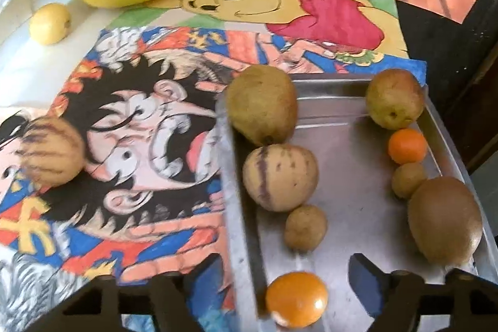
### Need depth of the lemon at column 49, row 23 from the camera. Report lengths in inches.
9.3 inches

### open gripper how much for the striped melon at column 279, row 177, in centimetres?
4.8 centimetres

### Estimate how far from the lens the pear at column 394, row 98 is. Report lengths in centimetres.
22.8 centimetres

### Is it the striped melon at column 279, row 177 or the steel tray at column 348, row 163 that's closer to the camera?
the striped melon

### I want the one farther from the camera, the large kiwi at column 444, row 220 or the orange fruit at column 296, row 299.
the large kiwi

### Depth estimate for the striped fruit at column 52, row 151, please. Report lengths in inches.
6.3 inches

